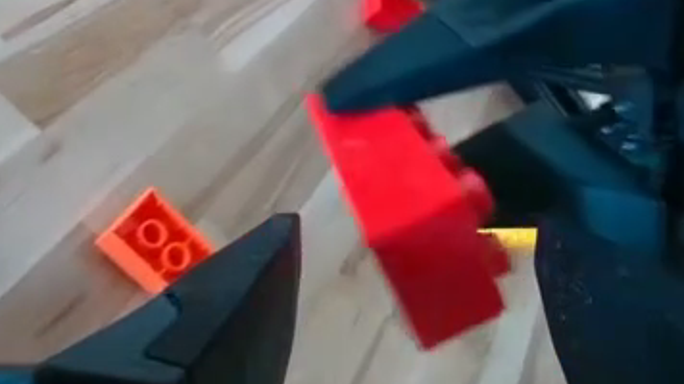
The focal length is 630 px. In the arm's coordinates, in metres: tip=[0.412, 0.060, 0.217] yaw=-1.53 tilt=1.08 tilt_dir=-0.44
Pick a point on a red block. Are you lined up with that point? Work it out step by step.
Red block: pixel (417, 198)
Spot straight below the gripper: (430, 246)
Error right in the picture ≈ -0.003 m
Error up in the picture ≈ 0.008 m
Picture right, in the arm's axes = (cos(yaw), sin(yaw)) = (cos(-1.53), sin(-1.53)) = (0.041, -0.999)
Picture up, in the arm's axes = (-sin(yaw), cos(yaw)) = (0.999, 0.041)
Move = error right · picture right + error up · picture up = -0.003 · (0.041, -0.999) + 0.008 · (0.999, 0.041) = (0.008, 0.003) m
Goal = tip + move = (0.412, 0.060) + (0.008, 0.003) = (0.420, 0.063) m
Length of the move = √(0.008² + 0.003²) = 0.009 m
Lined up (within 0.02 m)? 0.009 < 0.02, so yes
